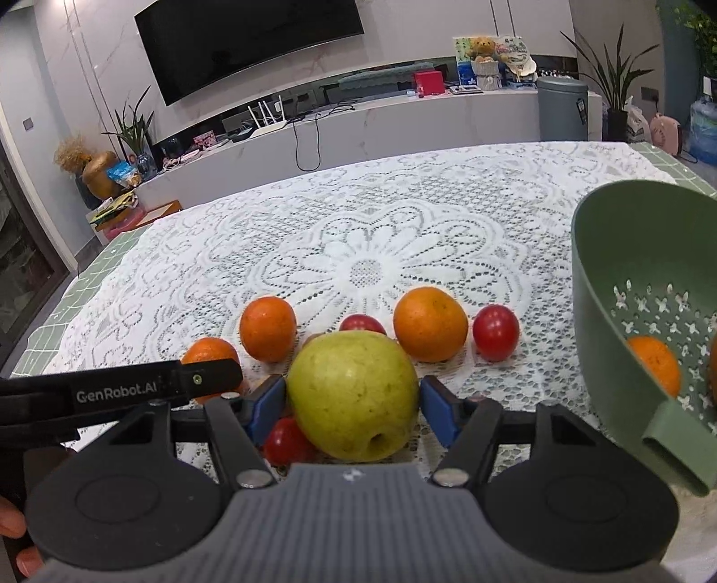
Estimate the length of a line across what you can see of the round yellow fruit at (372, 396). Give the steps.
Actual size: about 5.2 cm
Edges: (288, 396), (418, 396)
Apparent size = 418 - 288 = 130 px
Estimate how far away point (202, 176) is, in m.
1.714
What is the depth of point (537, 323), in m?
0.200
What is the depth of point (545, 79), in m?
1.066
